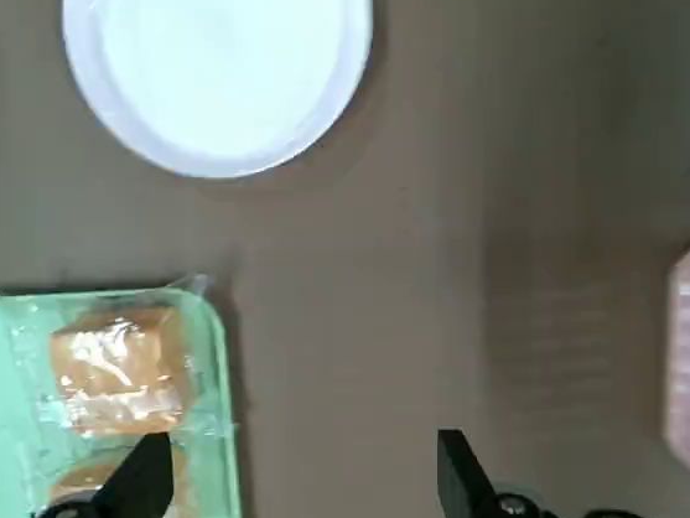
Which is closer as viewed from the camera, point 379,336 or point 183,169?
point 183,169

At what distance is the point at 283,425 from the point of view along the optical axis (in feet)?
1.098

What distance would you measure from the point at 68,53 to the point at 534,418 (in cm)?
38.6

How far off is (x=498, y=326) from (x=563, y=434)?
91 mm

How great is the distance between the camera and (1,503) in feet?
1.108

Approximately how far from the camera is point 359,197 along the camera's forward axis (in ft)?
1.040

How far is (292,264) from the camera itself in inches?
12.68

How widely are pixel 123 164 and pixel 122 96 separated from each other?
0.043m

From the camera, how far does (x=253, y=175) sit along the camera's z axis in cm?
31.4

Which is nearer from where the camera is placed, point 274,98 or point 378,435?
point 274,98

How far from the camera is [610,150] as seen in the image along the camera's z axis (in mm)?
315

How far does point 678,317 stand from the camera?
315 mm

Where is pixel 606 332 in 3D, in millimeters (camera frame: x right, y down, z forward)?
(178, 50, 327)

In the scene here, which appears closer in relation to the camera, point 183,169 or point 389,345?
point 183,169

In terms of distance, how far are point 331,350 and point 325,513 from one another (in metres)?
0.123

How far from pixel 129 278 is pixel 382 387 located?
189mm

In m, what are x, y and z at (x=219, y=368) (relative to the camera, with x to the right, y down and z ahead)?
(-0.085, 0.075, 0.324)

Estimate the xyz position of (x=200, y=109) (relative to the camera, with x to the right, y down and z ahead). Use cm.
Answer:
(-9.3, -9.5, 30.6)

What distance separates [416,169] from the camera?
315 millimetres

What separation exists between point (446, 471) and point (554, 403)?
0.245 m

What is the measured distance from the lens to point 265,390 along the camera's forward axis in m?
0.332
